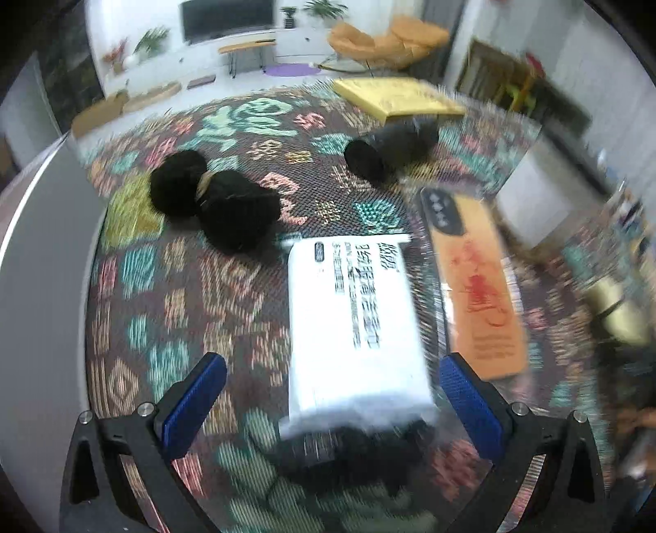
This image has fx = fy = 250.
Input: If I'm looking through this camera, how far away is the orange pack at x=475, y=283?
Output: 160 mm
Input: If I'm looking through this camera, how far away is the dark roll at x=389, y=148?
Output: 188 mm
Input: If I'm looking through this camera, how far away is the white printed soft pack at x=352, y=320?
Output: 130 mm
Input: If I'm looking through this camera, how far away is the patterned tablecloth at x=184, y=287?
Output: 153 mm
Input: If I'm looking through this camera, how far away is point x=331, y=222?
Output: 188 mm
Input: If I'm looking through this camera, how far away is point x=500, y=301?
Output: 156 mm
